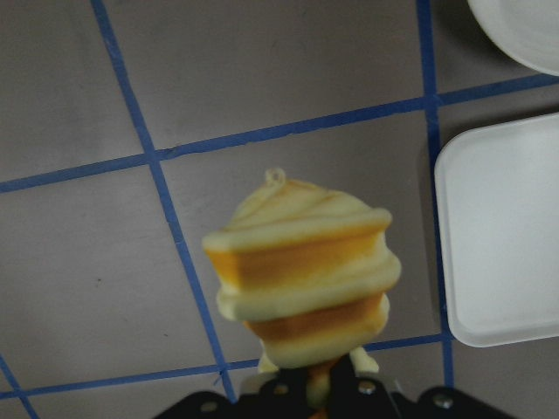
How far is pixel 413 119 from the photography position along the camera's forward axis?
13.09 inches

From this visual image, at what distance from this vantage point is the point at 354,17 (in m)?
0.305

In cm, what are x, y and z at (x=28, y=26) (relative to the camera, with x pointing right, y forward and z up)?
(-19.8, 31.6, 14.4)

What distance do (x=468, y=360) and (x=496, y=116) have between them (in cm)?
25.6

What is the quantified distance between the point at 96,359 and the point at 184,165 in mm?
252

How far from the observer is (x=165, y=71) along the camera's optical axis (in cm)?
32.5

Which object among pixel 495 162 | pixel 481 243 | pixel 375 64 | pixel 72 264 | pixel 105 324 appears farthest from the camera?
pixel 105 324

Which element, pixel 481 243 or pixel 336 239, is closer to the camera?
pixel 336 239

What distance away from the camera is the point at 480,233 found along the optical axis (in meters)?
0.368

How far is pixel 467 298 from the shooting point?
0.395m

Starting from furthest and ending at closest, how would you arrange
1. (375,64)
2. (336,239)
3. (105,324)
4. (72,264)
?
(105,324), (72,264), (375,64), (336,239)

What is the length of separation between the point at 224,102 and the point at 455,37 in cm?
18.6

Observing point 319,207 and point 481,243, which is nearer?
point 319,207

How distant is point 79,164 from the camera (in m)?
0.359

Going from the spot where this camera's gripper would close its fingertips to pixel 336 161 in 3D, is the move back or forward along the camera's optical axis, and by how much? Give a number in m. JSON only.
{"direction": "forward", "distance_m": 0.188}

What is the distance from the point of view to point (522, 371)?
0.430m

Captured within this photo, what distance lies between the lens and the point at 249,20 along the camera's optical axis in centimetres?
30.9

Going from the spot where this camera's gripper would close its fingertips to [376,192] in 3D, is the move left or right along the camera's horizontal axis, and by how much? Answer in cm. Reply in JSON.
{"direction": "right", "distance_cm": 7.2}

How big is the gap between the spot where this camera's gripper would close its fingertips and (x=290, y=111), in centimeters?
22.2

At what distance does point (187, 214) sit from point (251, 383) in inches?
10.55

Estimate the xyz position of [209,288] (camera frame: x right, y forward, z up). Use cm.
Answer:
(-7.2, 40.4, -7.9)

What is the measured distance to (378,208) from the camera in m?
0.363

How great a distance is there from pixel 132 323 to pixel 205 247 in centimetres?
35.4

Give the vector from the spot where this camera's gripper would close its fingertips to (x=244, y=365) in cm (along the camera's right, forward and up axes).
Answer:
(-5.2, 28.1, -11.2)

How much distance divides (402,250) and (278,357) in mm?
286

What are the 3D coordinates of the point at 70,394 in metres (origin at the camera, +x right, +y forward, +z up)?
(-0.245, 0.469, -0.214)

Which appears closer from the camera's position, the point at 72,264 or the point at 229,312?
the point at 229,312
